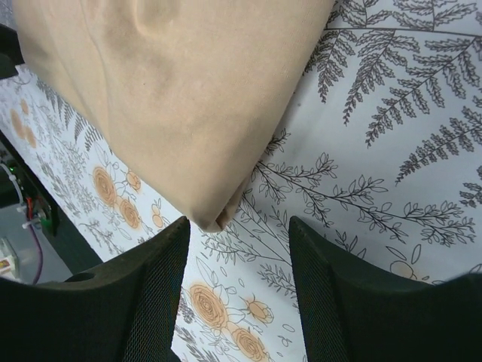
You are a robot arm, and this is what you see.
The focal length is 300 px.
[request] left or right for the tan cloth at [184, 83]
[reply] Left.
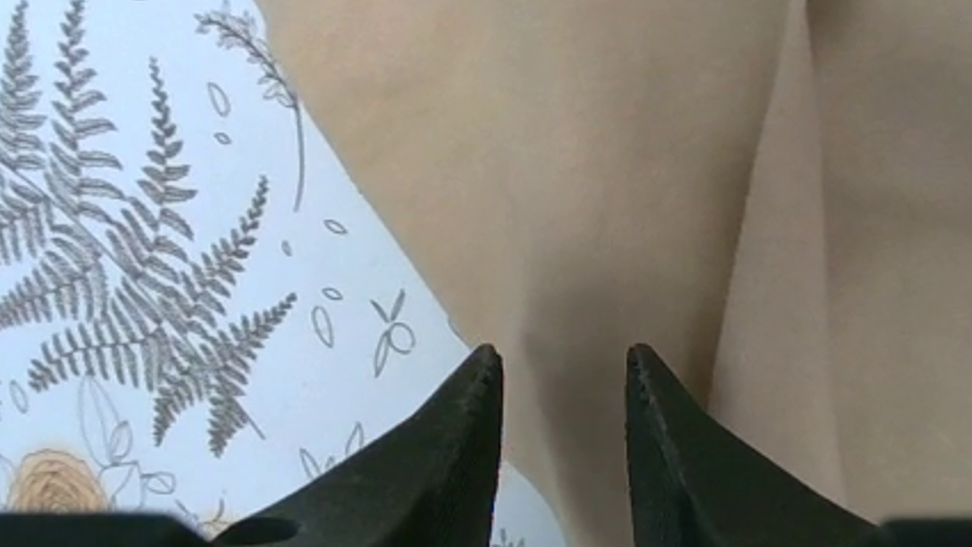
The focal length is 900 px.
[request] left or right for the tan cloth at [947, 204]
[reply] Right.
